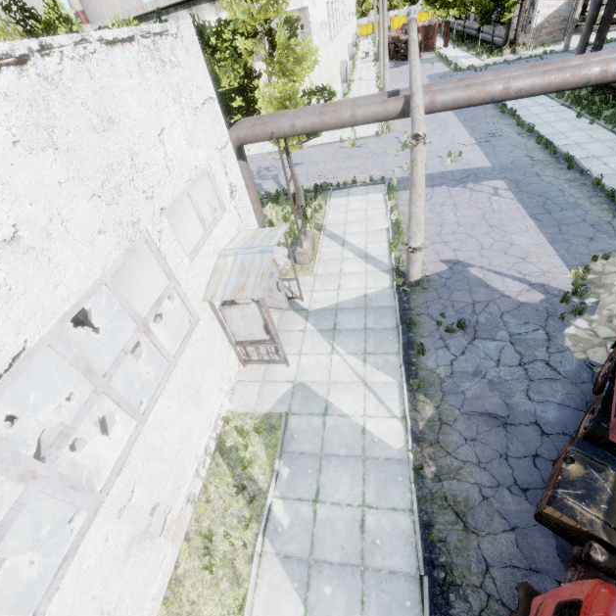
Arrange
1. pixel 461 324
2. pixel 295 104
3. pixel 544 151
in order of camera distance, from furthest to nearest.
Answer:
pixel 544 151, pixel 295 104, pixel 461 324

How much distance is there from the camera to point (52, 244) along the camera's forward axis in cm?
427

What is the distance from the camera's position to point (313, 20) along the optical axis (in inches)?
956

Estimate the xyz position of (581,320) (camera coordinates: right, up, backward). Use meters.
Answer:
(7.63, -0.36, -8.73)

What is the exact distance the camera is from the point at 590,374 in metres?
7.65

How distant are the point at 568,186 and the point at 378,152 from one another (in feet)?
36.9

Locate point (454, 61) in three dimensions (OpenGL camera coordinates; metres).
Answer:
(18.34, 30.76, -39.22)

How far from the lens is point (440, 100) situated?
28.9 feet

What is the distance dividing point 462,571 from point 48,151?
367 inches

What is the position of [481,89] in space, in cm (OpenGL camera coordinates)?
(471, 592, -853)

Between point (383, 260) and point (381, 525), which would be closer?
point (381, 525)

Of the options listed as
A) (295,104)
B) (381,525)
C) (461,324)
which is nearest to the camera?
(381,525)

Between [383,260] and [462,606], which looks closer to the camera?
[462,606]

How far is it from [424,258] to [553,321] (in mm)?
4671

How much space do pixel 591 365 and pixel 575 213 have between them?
25.6ft

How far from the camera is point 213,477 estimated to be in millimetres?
7537

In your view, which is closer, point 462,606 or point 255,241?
point 462,606

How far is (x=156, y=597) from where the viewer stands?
5.87 meters

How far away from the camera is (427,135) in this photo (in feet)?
71.7

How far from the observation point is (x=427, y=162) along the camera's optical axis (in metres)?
18.6

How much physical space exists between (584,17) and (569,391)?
215 feet

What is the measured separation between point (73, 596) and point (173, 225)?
10.6 meters

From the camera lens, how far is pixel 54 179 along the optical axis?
4333mm
